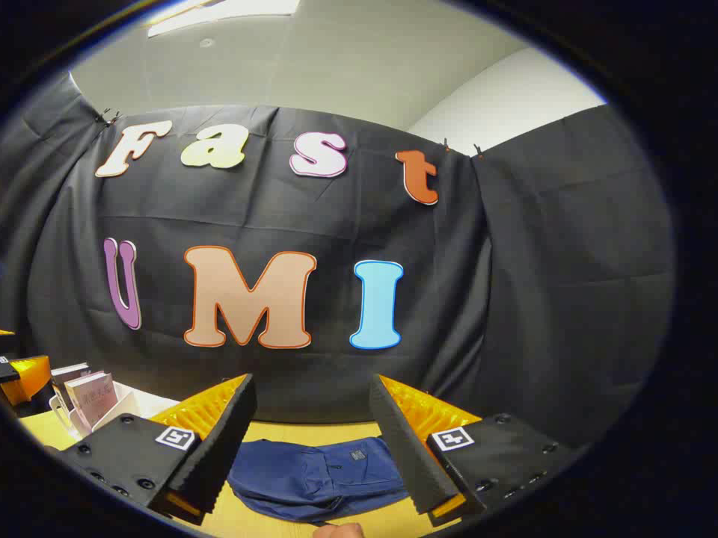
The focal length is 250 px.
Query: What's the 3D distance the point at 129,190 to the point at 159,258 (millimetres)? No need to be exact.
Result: Around 330 millimetres.
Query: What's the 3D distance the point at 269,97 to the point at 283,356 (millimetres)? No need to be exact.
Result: Around 2123 millimetres.
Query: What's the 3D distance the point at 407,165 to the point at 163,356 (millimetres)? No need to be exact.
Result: Around 1192 millimetres.
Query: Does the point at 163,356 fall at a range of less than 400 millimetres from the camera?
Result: no
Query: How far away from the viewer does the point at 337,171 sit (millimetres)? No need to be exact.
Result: About 755 millimetres.
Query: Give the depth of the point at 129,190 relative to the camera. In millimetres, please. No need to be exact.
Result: 465 millimetres, roughly.
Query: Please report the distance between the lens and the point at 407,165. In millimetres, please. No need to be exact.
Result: Somewhere near 897 millimetres.
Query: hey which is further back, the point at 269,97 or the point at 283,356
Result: The point at 269,97 is more distant.
